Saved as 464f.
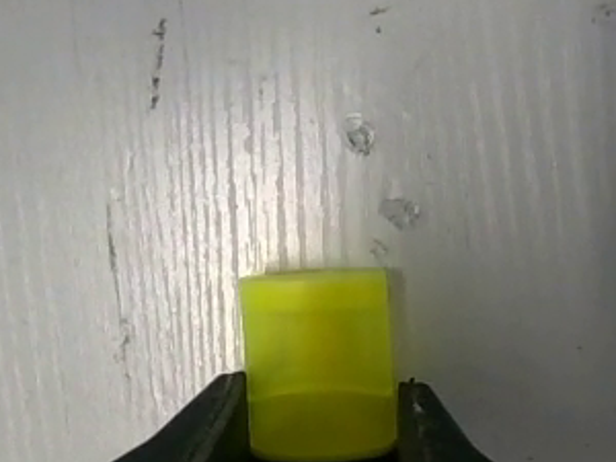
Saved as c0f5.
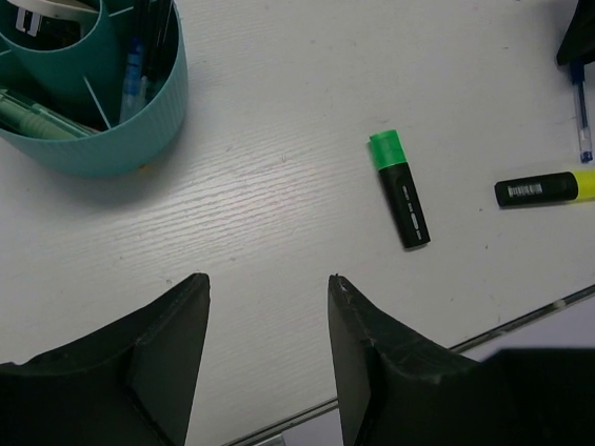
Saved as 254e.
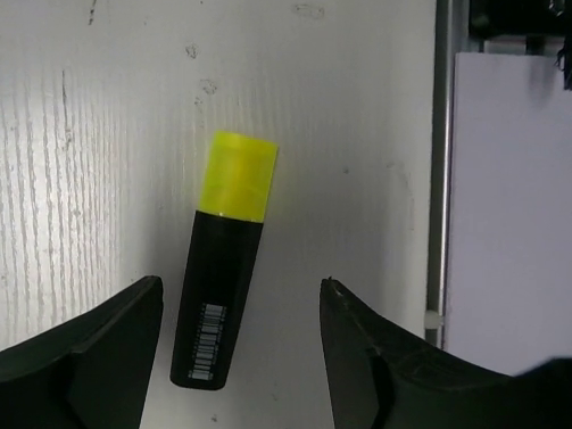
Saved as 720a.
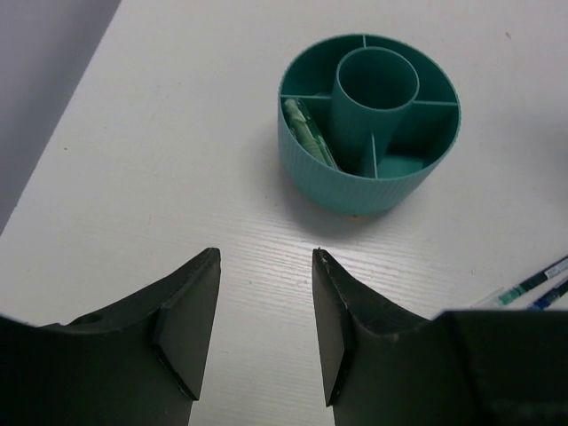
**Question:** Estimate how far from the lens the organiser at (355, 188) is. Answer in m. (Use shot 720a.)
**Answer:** 0.266 metres

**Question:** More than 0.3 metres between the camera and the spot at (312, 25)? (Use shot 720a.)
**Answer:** yes

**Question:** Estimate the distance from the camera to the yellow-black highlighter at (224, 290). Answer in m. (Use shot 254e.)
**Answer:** 0.176 metres

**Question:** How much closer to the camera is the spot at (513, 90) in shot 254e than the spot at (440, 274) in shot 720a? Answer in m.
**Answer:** 0.108 metres

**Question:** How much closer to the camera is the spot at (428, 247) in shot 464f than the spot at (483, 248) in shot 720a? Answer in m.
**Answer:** 0.187 metres

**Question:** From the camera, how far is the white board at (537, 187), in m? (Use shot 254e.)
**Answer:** 0.222 metres

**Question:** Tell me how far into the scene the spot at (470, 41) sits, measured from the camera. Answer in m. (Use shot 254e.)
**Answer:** 0.209 metres

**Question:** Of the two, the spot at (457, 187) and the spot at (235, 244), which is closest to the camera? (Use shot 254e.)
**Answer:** the spot at (235, 244)

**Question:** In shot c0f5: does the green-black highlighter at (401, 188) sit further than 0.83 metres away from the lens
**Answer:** no

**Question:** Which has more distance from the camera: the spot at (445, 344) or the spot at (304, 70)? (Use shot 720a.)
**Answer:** the spot at (304, 70)

